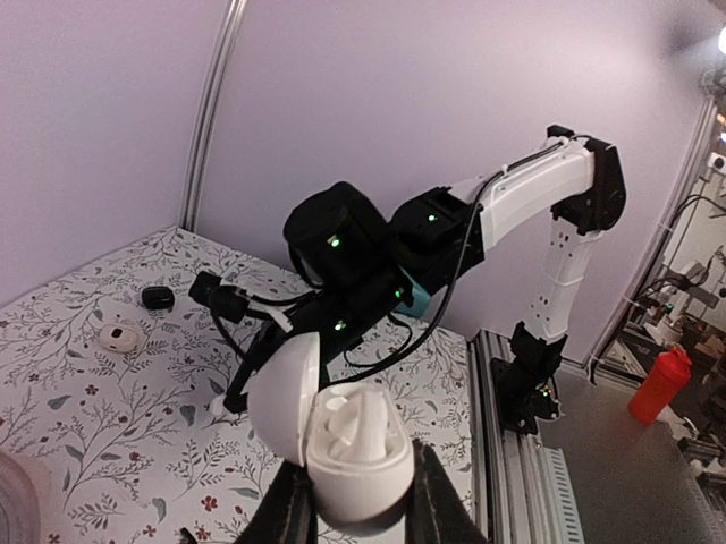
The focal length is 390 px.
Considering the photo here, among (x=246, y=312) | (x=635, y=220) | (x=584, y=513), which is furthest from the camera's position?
(x=635, y=220)

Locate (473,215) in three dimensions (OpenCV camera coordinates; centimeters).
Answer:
(9.9, -4.4, 32.5)

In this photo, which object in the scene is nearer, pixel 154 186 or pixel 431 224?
pixel 431 224

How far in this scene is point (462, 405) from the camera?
1.875 feet

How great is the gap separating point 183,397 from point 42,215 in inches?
14.10

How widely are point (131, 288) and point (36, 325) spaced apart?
183mm

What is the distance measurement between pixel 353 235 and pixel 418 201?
10.2 centimetres

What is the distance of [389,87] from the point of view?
2.283 feet

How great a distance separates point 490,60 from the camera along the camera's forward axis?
0.638 metres

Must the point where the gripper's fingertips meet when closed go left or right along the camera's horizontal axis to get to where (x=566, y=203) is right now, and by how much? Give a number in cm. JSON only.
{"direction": "right", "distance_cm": 26.2}

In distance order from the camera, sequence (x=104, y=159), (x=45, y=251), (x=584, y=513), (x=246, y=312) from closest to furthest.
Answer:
(x=246, y=312) → (x=584, y=513) → (x=45, y=251) → (x=104, y=159)

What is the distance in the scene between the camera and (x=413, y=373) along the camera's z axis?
615mm

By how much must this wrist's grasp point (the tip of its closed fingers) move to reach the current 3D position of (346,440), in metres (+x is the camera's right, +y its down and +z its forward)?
(-0.003, -0.012, -0.011)

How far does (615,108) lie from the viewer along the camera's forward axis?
2.002ft

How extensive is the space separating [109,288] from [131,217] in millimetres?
188

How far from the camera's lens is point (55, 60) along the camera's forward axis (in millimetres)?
362

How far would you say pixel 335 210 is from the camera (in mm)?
285

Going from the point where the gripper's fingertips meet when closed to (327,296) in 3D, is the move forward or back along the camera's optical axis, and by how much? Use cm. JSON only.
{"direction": "forward", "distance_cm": 23.8}

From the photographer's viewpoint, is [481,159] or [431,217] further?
[481,159]

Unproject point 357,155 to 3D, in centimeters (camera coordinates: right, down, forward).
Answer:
(-0.3, -22.3, 75.4)

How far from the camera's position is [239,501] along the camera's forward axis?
32.2cm

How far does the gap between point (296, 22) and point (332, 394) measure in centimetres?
80.5

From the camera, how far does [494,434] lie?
0.522 m

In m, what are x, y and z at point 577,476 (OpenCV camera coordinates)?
(0.331, 0.318, 0.464)

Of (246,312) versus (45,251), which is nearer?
(246,312)

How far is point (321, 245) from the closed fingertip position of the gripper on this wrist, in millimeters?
199

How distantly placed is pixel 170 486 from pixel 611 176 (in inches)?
22.79
